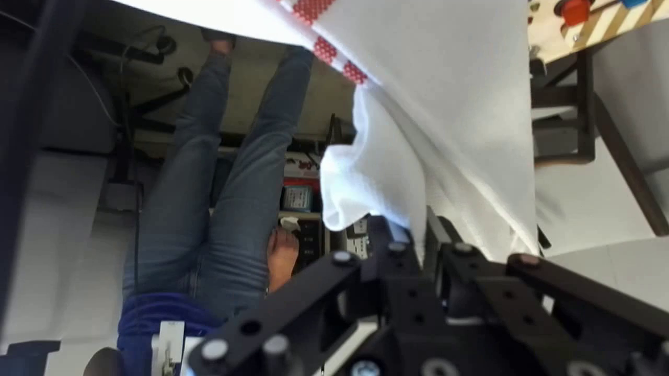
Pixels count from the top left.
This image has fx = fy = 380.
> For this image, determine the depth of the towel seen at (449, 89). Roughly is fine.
6 in
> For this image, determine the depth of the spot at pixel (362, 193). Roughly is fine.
6 in
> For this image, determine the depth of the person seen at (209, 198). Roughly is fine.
44 in
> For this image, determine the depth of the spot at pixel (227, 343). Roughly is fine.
3 in
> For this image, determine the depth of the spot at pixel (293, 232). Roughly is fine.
84 in
